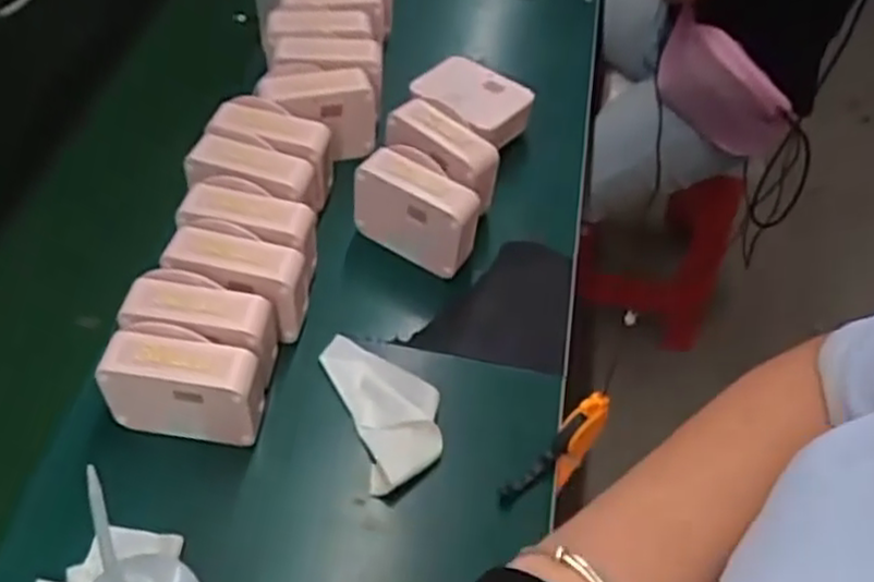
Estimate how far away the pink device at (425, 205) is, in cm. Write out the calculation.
Edges: (354, 176), (474, 242)
Physical size parallel to the image plane: about 14.4 cm
Size in the image = sqrt((474 - 354)^2 + (242 - 176)^2) = 137 px
Focal length: about 780 px
Depth = focal length * physical size / size in the image = 780 * 14.4 / 137 = 82.0 cm
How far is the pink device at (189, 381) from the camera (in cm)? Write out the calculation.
Edges: (94, 375), (263, 401)
Physical size parallel to the image plane: about 14.9 cm
Size in the image = sqrt((263 - 94)^2 + (401 - 375)^2) = 171 px
Depth = focal length * physical size / size in the image = 780 * 14.9 / 171 = 68.0 cm
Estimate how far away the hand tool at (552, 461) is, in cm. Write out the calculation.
Edges: (607, 393), (503, 507)
Physical size parallel to the image plane: about 14.0 cm
Size in the image = sqrt((607 - 503)^2 + (507 - 393)^2) = 154 px
Depth = focal length * physical size / size in the image = 780 * 14.0 / 154 = 70.9 cm
